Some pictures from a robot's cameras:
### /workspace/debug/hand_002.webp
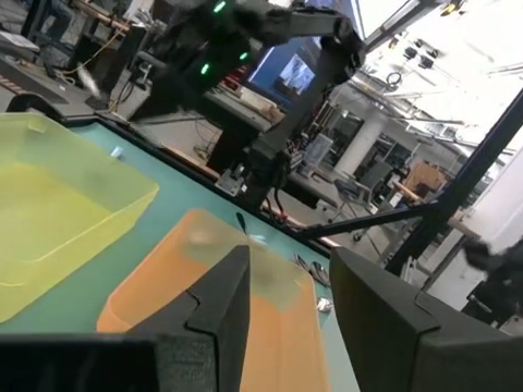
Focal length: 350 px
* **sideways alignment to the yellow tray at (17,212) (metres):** left: 0.277
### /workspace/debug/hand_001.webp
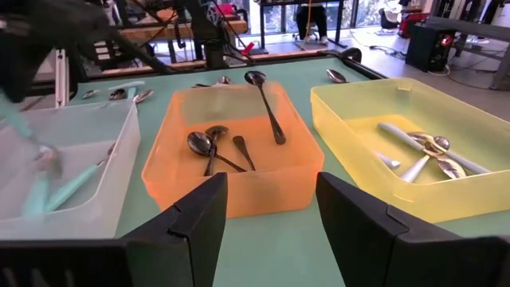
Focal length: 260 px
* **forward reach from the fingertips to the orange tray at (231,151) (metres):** 0.286
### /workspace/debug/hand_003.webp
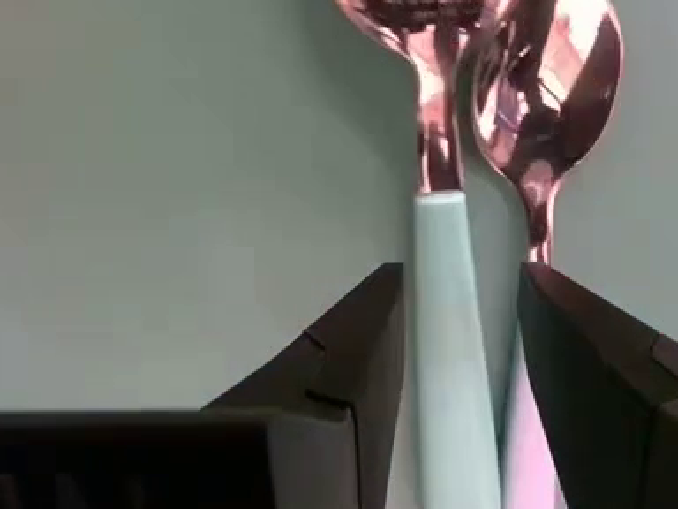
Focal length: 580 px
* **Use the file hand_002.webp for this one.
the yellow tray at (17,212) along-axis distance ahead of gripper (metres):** 0.259
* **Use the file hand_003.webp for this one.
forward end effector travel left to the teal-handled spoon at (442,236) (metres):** 0.032
